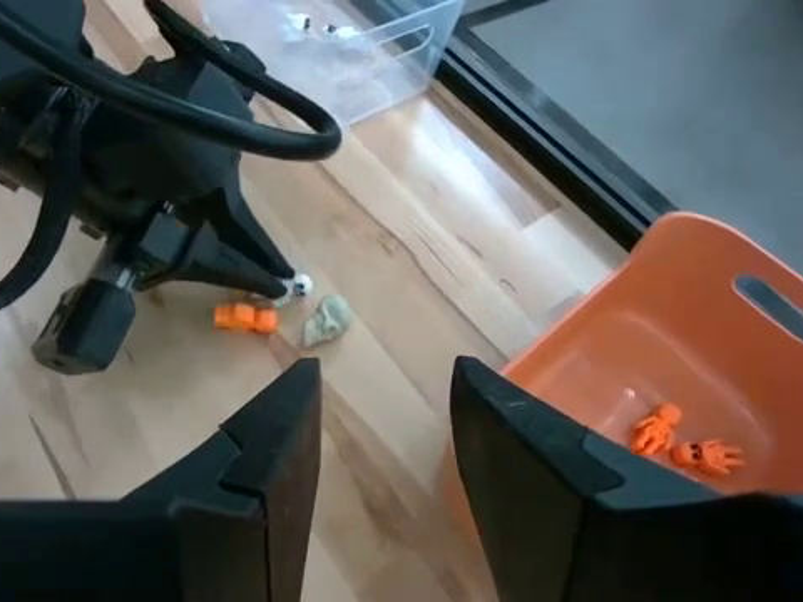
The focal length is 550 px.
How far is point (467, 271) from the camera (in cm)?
34.5
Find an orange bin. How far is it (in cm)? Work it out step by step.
Position in the image: (685, 318)
Edges: (691, 437), (791, 269)
Apparent size = √((791 - 691)² + (437 - 269)²) = 196 px
True size ≈ 10.1 cm
Depth = focal length · true size / apparent size = 550 · 10.1 / 196 = 28.3 cm
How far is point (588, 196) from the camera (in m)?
0.38
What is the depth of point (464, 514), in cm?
25.7
